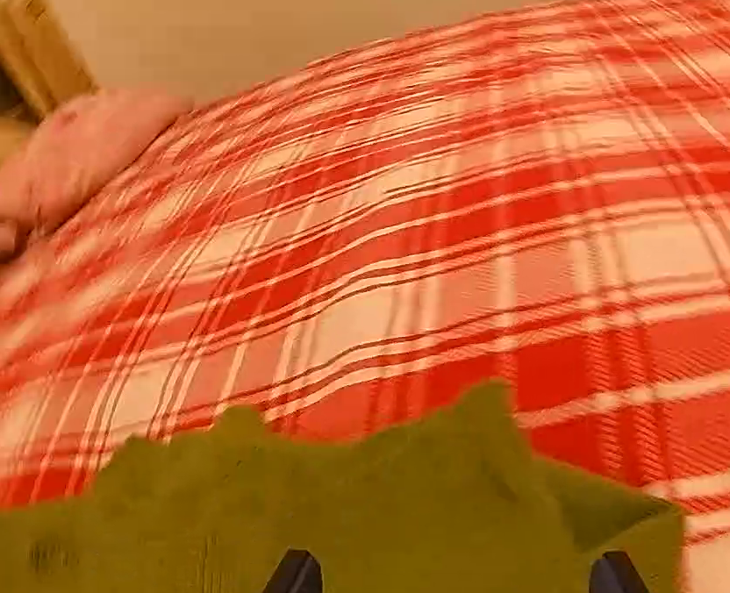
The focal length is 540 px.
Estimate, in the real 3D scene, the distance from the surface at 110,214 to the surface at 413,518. Roughly 74.5 centimetres.
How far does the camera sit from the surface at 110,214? Roughly 75.8 centimetres.
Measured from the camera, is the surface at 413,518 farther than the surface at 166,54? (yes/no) No.
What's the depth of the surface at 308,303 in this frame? Roughly 32.8 centimetres.
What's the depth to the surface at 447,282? Roughly 28.1 centimetres.
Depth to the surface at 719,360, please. Roughly 18.0 centimetres.
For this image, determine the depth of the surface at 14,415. Roughly 40.3 centimetres.
